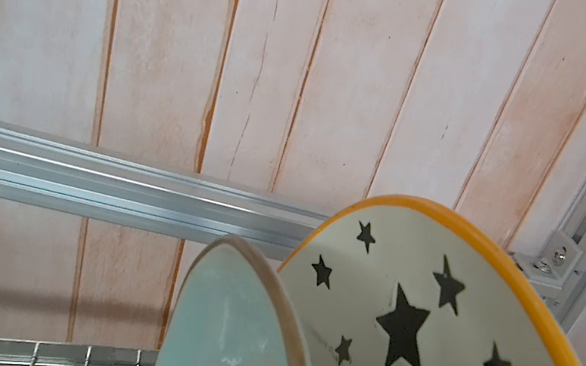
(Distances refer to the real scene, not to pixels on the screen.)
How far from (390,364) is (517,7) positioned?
9.81 inches

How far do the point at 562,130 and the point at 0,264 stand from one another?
15.91 inches

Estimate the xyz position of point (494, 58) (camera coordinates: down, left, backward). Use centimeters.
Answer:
(-7.5, -13.2, -32.5)

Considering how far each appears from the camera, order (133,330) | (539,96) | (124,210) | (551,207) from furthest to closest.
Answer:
(133,330) > (551,207) > (539,96) > (124,210)

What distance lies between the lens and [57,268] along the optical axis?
1.230ft

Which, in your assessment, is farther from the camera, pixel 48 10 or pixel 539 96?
pixel 539 96

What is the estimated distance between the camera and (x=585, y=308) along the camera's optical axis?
0.36 m

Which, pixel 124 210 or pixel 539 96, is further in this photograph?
pixel 539 96

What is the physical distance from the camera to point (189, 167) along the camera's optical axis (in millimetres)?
348

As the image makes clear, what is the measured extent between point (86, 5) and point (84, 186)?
9.6cm

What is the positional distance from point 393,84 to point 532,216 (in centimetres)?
14.9

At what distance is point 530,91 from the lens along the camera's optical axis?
1.095ft

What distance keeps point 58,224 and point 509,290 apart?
32.8 centimetres

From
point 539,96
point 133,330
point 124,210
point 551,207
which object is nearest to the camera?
point 124,210

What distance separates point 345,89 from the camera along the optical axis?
0.33 metres

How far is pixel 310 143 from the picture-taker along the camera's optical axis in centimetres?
34.5

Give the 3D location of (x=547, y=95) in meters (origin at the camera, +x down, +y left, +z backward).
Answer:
(-0.055, -0.174, -0.334)

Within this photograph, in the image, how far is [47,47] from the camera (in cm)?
31.7

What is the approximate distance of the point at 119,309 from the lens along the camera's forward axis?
391 millimetres

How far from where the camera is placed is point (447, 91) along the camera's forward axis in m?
0.33

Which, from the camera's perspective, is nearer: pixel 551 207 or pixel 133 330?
pixel 551 207

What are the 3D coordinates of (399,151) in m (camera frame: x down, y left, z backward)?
(-0.019, -0.075, -0.350)

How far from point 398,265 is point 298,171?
0.661 feet
